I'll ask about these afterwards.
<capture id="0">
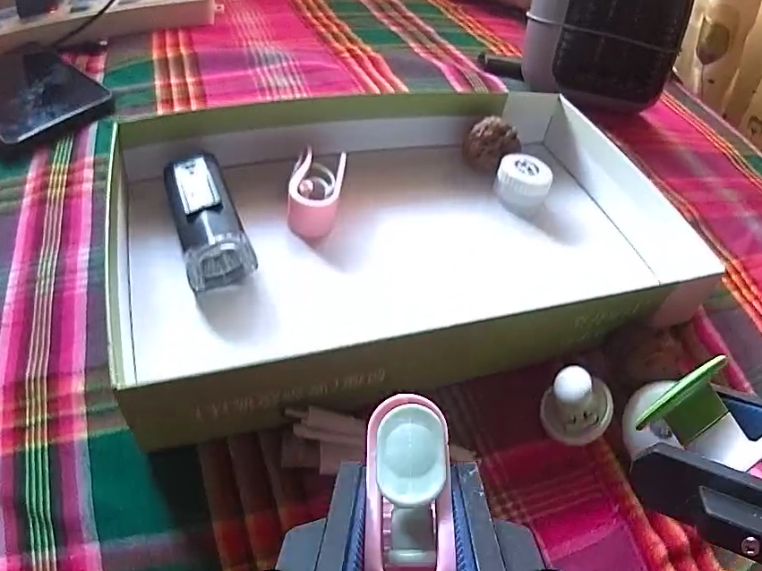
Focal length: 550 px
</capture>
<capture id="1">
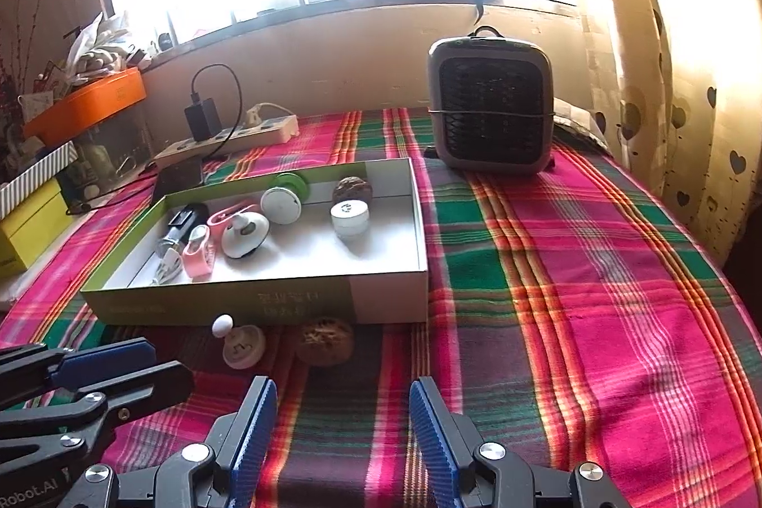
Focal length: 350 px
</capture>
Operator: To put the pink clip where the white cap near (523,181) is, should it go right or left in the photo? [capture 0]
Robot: right
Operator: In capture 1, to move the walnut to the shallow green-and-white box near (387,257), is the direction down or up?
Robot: up
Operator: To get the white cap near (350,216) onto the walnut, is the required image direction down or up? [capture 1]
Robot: down
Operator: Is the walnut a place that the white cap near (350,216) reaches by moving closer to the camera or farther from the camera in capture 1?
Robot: closer
